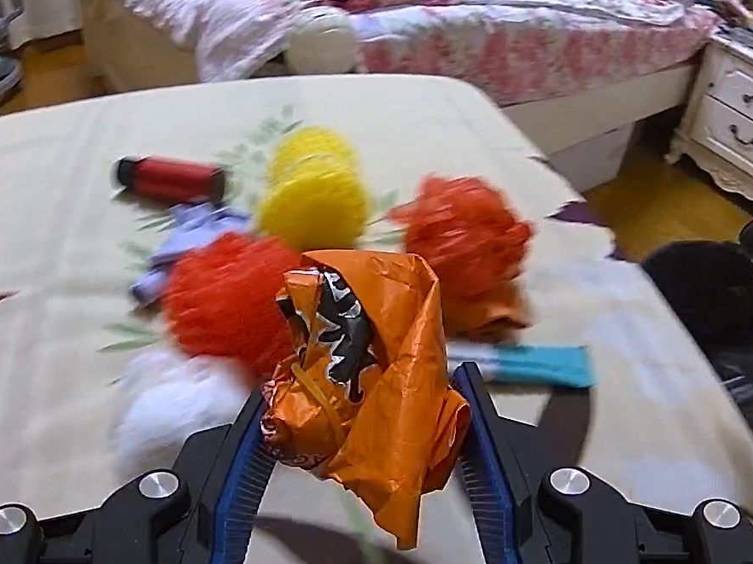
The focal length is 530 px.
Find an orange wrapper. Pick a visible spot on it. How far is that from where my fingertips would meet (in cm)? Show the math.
Where the fingertips would meet: at (362, 392), depth ≈ 13.1 cm
Orange wrapper: at (362, 407), depth ≈ 9.4 cm
Ahead = object depth - fingertip depth = 9.4 - 13.1 = -3.7 cm
Right of the fingertips ≈ 0.0 cm
Down from the fingertips ≈ -0.7 cm
Distance = √(ahead² + right² + down²) = √((-3.7)² + 0.0² + (-0.7)²) = 3.8 cm
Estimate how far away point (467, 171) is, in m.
0.344
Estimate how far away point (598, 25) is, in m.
1.019
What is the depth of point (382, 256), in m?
0.113
